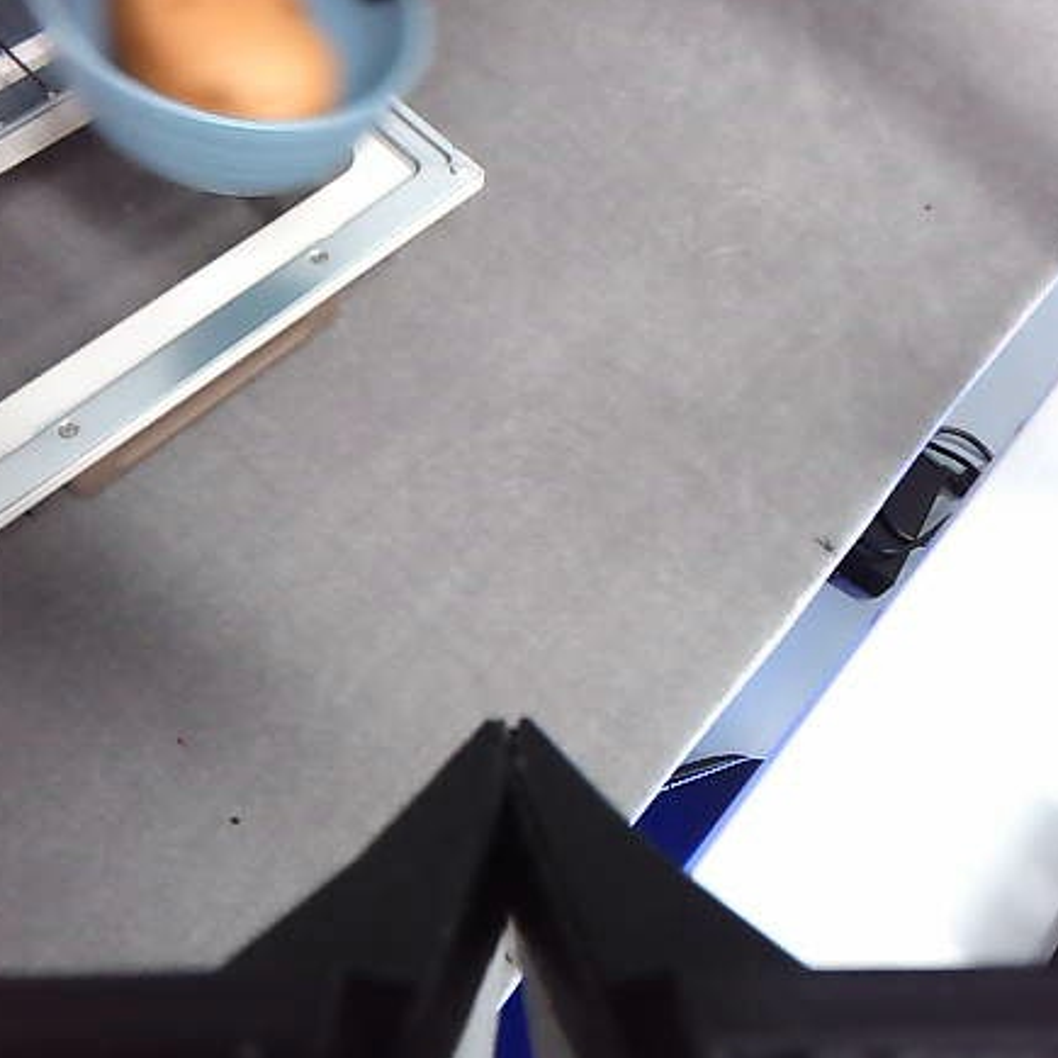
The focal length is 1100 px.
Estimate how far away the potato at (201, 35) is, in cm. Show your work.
Real span ≈ 6.5 cm
Edge pixels: (113, 35), (322, 35)
Span in pixels = 322 - 113 = 209 px
Depth = focal length × real span / span in pixels = 1100 × 6.5 / 209 = 34.2 cm
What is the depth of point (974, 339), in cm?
54.5
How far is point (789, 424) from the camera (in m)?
0.51
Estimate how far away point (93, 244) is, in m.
0.50
